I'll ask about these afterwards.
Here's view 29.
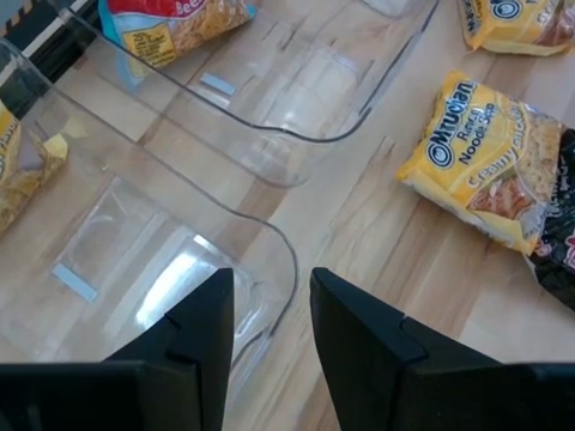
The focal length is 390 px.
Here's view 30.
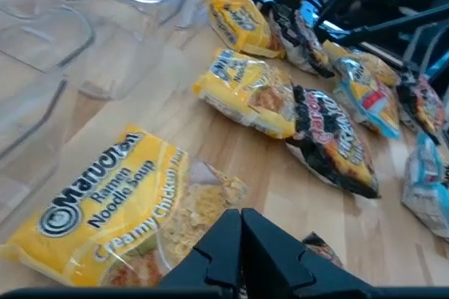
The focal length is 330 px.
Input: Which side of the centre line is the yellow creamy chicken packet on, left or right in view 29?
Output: right
